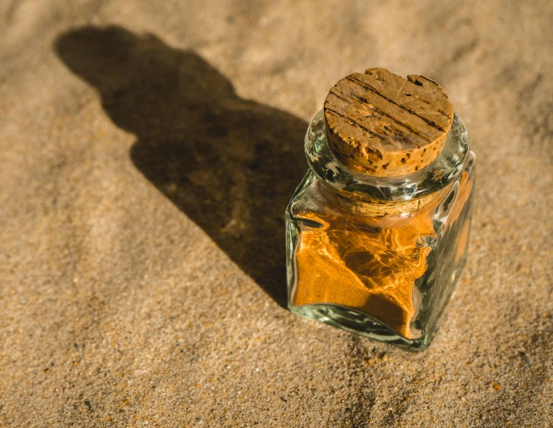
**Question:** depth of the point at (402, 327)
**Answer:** 22.4 centimetres

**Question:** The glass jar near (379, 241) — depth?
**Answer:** 20.7 centimetres

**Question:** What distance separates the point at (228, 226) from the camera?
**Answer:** 26.2 centimetres

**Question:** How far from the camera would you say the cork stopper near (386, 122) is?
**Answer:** 19.2 centimetres

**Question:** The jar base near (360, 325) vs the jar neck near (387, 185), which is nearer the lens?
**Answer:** the jar neck

